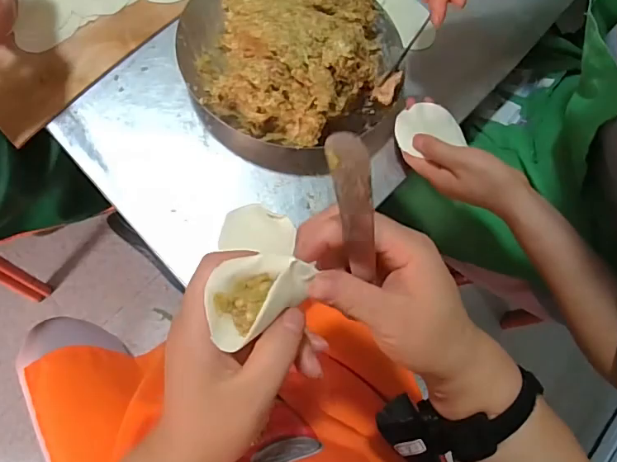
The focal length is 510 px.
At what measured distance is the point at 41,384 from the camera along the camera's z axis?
541mm

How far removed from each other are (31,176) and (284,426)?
429 millimetres

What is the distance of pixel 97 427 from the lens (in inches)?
20.18

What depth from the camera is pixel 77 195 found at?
70.9cm

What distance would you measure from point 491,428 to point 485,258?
1.103 feet

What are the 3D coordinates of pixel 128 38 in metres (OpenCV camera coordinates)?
(-0.181, -0.212, 0.494)

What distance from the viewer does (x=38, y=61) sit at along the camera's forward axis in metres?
0.47

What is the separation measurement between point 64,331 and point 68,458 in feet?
0.64

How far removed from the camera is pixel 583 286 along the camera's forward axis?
417mm

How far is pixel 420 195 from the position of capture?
0.65m

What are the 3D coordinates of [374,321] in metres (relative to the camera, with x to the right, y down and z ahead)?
(0.038, 0.049, 0.281)

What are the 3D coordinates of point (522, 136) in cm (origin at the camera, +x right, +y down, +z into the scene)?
(27.9, -12.1, 60.3)

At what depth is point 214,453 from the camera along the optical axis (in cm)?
26.0

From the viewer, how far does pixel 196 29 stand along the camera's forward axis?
0.47 meters

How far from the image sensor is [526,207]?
16.98 inches
